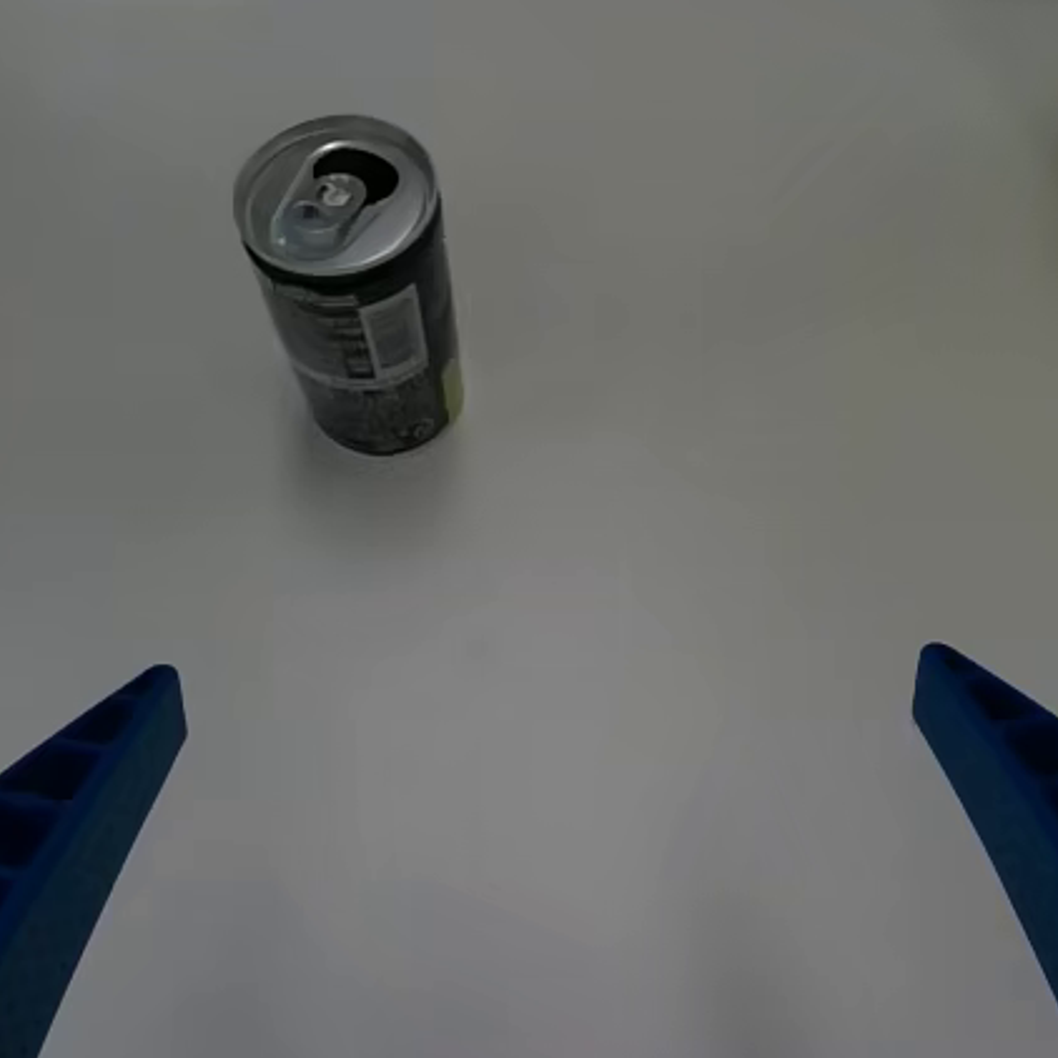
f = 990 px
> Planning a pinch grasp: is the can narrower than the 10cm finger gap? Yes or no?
Yes.
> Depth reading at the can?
24.2cm.
